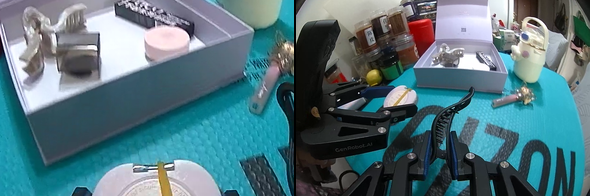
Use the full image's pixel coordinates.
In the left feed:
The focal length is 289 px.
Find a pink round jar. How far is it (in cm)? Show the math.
Position in the image: (166, 42)
Edges: (144, 45), (190, 39)
Span in pixels = √((190 - 144)² + (45 - 39)²) = 46 px
True span ≈ 5.1 cm
Depth = focal length × true span / span in pixels = 289 × 5.1 / 46 = 32.0 cm
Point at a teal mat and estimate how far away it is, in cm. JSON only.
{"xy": [201, 131], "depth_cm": 24.7}
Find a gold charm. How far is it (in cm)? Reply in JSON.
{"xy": [277, 70], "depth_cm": 28.7}
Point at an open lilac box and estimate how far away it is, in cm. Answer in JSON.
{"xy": [108, 65], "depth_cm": 30.5}
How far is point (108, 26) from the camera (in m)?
0.36
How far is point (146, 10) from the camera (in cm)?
35.3
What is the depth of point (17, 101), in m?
0.27
